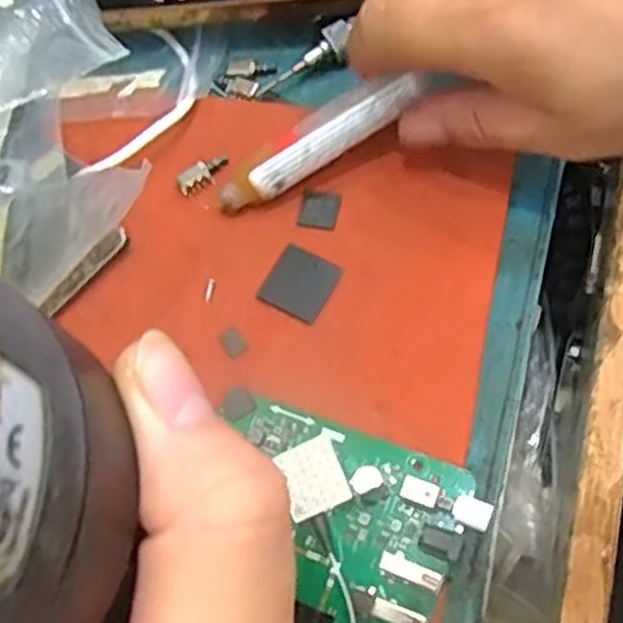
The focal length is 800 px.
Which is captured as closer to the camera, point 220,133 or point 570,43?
point 570,43

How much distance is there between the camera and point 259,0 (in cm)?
33.4

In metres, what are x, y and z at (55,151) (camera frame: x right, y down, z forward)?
(-0.104, -0.065, 0.335)

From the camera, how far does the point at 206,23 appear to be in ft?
1.135

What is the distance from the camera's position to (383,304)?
11.61 inches

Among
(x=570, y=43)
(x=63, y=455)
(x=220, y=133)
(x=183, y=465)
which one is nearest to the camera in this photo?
(x=63, y=455)

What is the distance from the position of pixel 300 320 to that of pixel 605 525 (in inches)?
5.33

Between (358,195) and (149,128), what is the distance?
92mm

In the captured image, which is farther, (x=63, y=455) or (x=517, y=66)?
(x=517, y=66)

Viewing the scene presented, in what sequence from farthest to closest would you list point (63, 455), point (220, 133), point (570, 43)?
point (220, 133) > point (570, 43) > point (63, 455)

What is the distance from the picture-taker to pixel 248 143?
32.8 cm

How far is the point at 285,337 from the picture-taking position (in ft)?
0.977

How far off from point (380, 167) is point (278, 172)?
0.042 metres

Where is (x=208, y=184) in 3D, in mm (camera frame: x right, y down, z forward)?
(-41, -51, 324)

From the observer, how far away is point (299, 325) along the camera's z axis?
11.75 inches

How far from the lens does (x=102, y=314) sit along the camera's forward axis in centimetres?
31.4

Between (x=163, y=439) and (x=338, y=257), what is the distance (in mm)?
187

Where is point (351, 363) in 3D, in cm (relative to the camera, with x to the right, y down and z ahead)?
(1.5, 1.9, 29.0)

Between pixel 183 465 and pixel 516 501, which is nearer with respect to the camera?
pixel 183 465

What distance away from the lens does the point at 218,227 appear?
0.317 meters

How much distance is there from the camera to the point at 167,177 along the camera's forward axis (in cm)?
32.6

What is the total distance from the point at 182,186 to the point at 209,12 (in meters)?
0.079
